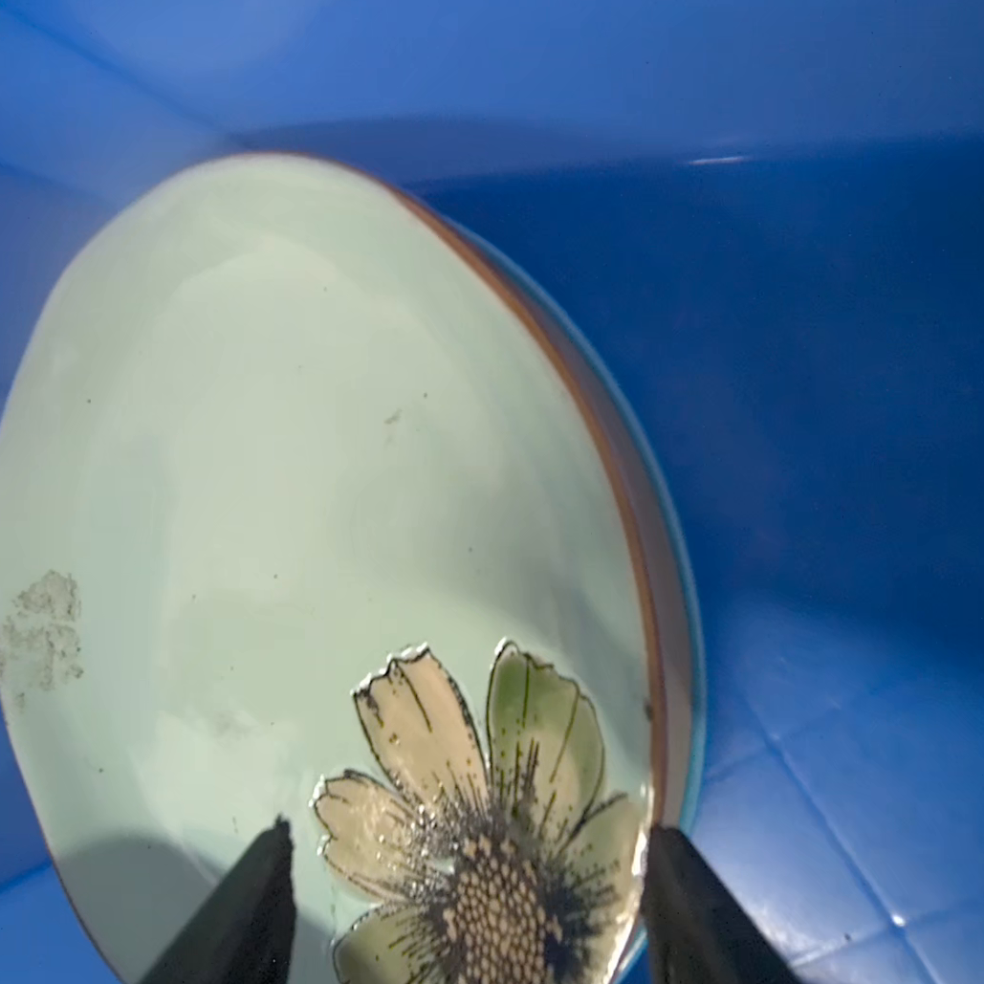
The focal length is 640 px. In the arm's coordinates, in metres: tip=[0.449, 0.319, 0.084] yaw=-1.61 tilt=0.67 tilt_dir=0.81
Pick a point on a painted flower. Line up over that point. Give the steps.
Painted flower: at (492, 856)
Spot straight below the gripper: (546, 778)
Error right in the picture ≈ -0.012 m
Error up in the picture ≈ -0.019 m
Picture right, in the arm's axes = (cos(yaw), sin(yaw)) = (cos(-1.61), sin(-1.61)) = (-0.039, -0.999)
Picture up, in the arm's axes = (-sin(yaw), cos(yaw)) = (0.999, -0.039)
Move = error right × picture right + error up × picture up = -0.012 × (-0.039, -0.999) + (-0.019) × (0.999, -0.039) = (-0.019, 0.013) m
New position = tip + move = (0.449, 0.319) + (-0.019, 0.013) = (0.430, 0.332) m
Length of the move = √((-0.019)² + 0.013²) = 0.023 m
Lined up before moving (within 0.02 m)? 0.023 ≥ 0.02, so no
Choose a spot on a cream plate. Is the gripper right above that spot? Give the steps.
Cream plate: at (320, 492)
Spot straight below the gripper: (546, 778)
Error right in the picture ≈ -0.055 m
Error up in the picture ≈ 0.049 m
Picture right, in the arm's axes = (cos(yaw), sin(yaw)) = (cos(-1.61), sin(-1.61)) = (-0.039, -0.999)
Picture up, in the arm's axes = (-sin(yaw), cos(yaw)) = (0.999, -0.039)
Move = error right × picture right + error up × picture up = -0.055 × (-0.039, -0.999) + 0.049 × (0.999, -0.039) = (0.051, 0.053) m
New position = tip + move = (0.449, 0.319) + (0.051, 0.053) = (0.500, 0.372) m
Length of the move = √(0.051² + 0.053²) = 0.074 m
Lined up (within 0.02 m)? 0.074 ≥ 0.02, so no
